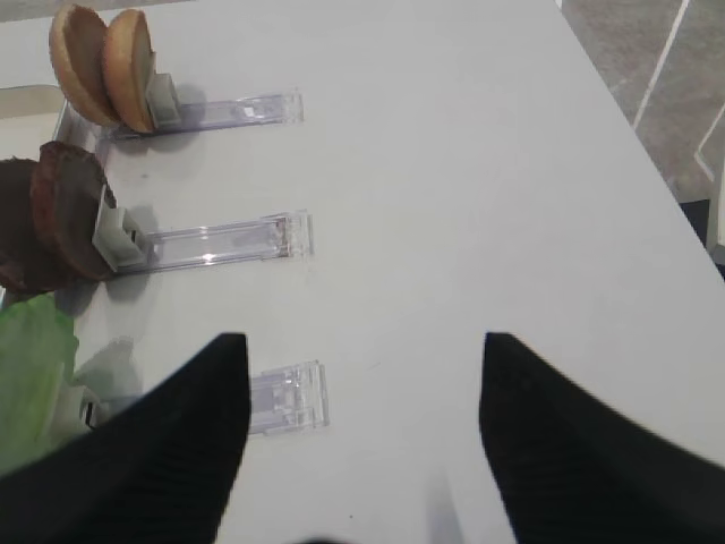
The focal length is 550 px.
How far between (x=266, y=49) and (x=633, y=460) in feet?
1.822

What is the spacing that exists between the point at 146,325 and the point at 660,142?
5.217 ft

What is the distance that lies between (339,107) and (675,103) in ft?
5.045

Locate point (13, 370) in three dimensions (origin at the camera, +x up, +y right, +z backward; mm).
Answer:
(-56, -173, -273)

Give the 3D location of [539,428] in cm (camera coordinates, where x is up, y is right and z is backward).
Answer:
(-2.8, 2.8, -8.8)

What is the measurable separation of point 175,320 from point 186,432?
304 mm

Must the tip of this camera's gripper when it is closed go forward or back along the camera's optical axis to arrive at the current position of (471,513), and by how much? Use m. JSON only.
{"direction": "forward", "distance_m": 0.172}

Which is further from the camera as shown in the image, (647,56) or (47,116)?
(647,56)

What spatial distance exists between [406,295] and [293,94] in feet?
0.786

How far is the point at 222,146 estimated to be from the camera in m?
0.473

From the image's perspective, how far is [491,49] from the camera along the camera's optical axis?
539 millimetres

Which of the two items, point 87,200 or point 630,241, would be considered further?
point 630,241

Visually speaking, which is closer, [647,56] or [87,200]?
[87,200]

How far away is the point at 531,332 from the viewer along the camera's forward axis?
1.173 ft

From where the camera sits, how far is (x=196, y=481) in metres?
0.089

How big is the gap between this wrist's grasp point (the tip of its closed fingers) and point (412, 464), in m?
0.211

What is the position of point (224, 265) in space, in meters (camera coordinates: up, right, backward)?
(-0.008, -0.101, -0.398)

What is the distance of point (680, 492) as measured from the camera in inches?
2.42

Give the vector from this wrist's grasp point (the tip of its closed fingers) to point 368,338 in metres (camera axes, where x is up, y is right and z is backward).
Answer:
(-0.029, 0.002, -0.236)

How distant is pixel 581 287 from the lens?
0.377m

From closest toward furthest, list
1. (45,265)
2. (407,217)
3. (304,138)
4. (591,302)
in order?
(45,265), (591,302), (407,217), (304,138)

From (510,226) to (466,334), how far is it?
0.326 feet

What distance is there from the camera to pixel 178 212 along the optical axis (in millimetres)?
430

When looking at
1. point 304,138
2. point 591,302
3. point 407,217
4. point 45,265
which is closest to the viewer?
point 45,265

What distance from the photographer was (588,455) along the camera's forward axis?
7.2 centimetres

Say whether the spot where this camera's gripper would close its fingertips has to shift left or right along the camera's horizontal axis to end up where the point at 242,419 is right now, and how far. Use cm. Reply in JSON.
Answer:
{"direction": "left", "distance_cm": 2.5}

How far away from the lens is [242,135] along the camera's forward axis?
0.481 m
